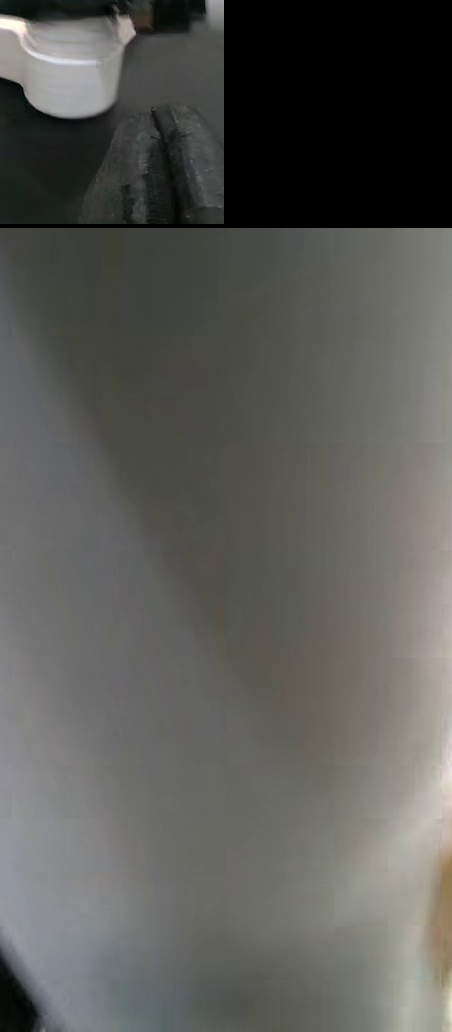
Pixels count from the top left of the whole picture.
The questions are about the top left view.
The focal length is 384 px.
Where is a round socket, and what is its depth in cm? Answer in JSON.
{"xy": [72, 72], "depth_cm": 22.3}
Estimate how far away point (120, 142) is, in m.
0.08
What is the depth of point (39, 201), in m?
0.19
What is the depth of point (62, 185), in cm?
19.9
